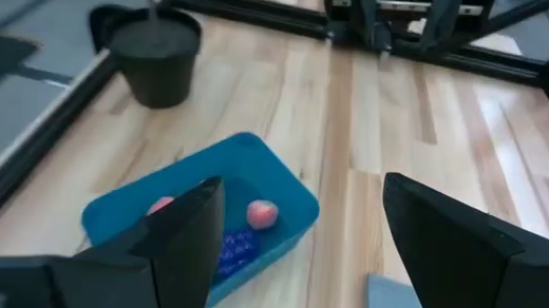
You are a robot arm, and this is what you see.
Question: The tupperware located at (x=239, y=173) - right of the hand or not?
Answer: No.

Question: What forward distance along the gripper's axis separates the fingertips from the tupperware located at (x=239, y=173) in cm?
Answer: 27.2 cm in the pointing direction.

